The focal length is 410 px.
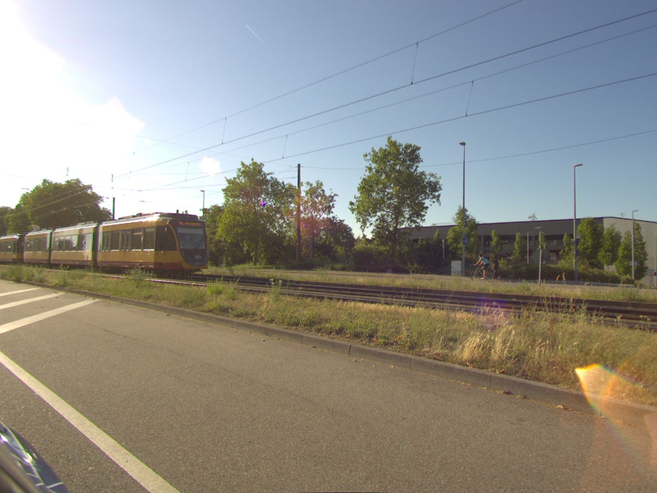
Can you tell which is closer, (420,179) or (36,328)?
(36,328)

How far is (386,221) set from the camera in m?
36.9

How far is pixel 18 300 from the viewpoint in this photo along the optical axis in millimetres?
13707

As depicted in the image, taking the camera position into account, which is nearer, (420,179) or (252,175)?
(420,179)

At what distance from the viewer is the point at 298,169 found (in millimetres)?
46752

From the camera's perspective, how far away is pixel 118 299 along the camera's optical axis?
39.7 feet

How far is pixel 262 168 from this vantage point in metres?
53.3

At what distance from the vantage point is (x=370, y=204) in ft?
115

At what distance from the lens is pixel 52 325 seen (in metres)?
8.65

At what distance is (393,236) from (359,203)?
446cm

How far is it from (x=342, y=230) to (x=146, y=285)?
29.2 meters

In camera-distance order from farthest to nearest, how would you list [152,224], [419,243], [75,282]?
[419,243], [152,224], [75,282]

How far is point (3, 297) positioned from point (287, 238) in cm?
4577

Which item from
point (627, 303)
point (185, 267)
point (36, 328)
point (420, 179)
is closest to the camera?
point (36, 328)

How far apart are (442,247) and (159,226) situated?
72.7ft

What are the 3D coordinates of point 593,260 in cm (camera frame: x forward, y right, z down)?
(3593, 2395, 120)

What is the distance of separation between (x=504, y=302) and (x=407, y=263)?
2241cm

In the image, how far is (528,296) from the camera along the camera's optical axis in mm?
12359

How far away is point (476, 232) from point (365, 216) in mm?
15243

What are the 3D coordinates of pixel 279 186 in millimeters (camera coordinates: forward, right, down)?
(51609, -6038, -7305)

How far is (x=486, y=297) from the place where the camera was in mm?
13253

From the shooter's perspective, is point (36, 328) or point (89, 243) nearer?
point (36, 328)

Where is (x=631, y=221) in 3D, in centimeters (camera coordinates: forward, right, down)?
(7552, 5777, -459)
